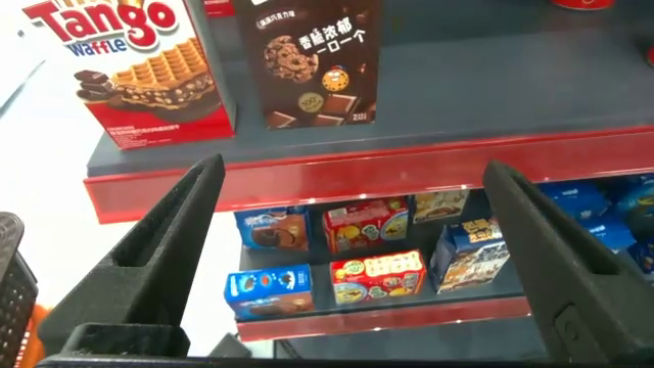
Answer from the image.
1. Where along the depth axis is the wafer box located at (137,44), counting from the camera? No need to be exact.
It's roughly 0.19 meters from the lens.
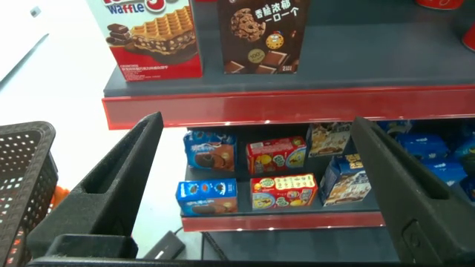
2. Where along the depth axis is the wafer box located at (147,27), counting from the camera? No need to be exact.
It's roughly 0.23 meters from the lens.
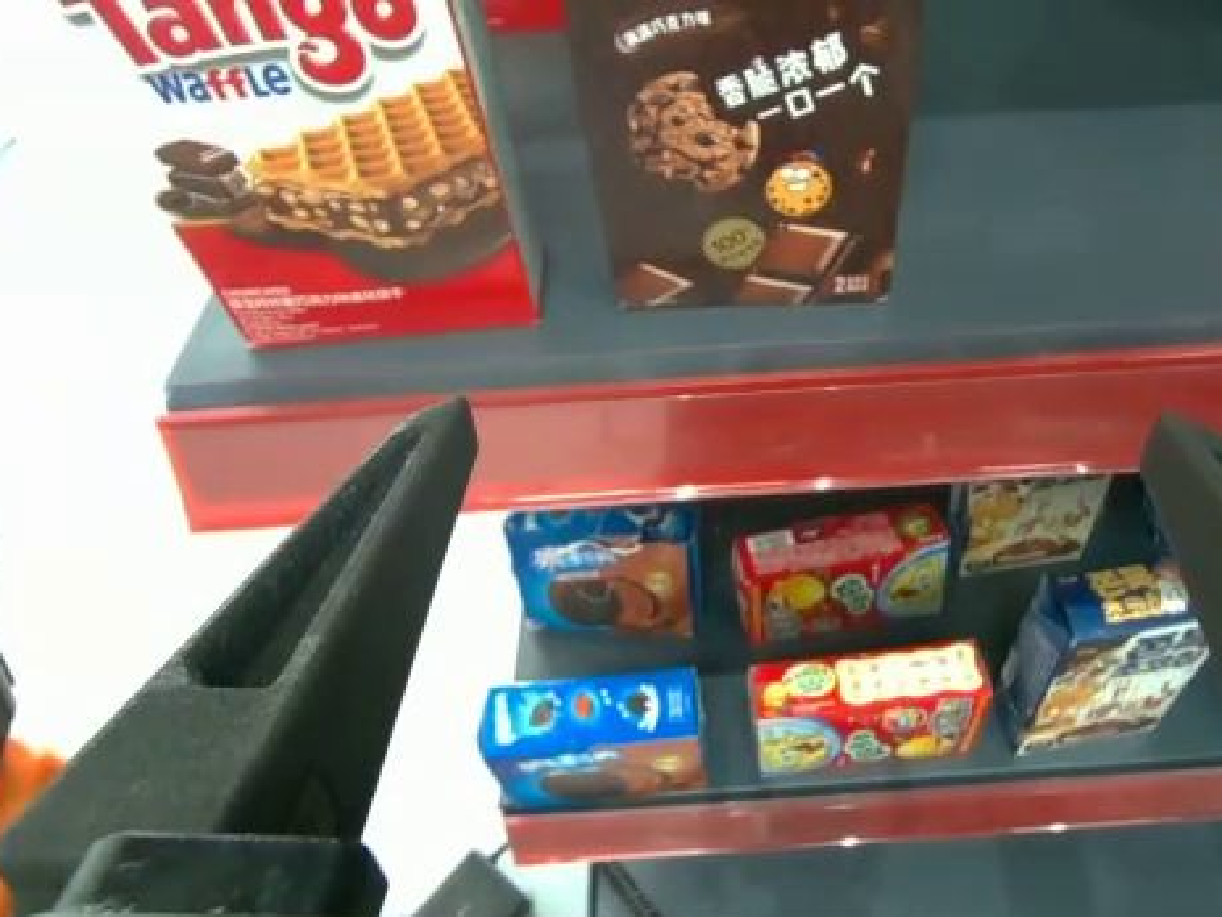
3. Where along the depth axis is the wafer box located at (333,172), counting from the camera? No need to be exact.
It's roughly 0.22 meters from the lens.
